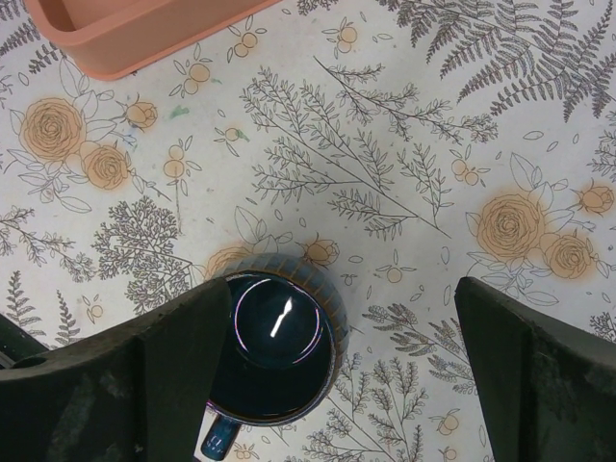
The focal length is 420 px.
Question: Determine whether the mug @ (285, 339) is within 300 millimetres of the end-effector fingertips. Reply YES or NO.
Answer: YES

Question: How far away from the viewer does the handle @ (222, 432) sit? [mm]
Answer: ~203 millimetres

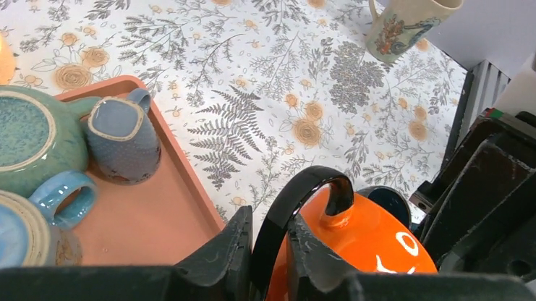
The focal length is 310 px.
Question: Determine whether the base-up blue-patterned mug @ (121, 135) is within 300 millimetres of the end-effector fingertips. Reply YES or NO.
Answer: YES

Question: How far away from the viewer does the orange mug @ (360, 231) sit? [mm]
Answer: ~149 millimetres

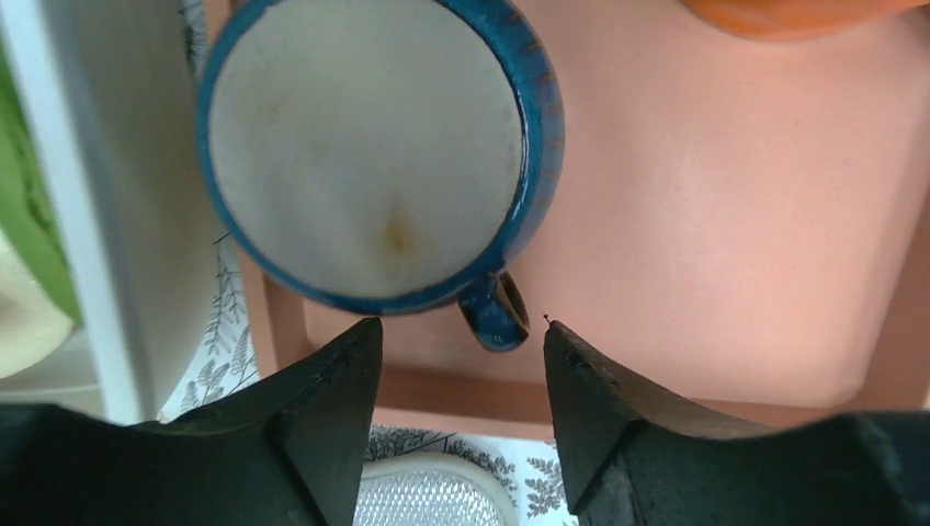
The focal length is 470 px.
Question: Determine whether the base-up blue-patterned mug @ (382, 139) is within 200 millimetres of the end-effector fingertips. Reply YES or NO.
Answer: YES

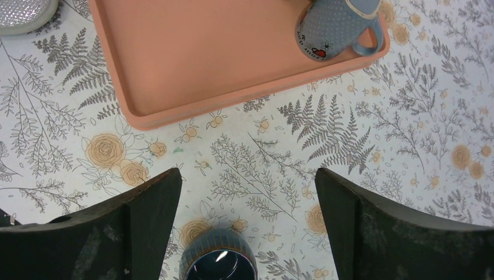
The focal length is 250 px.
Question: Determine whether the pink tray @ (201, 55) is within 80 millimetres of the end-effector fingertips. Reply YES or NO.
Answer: NO

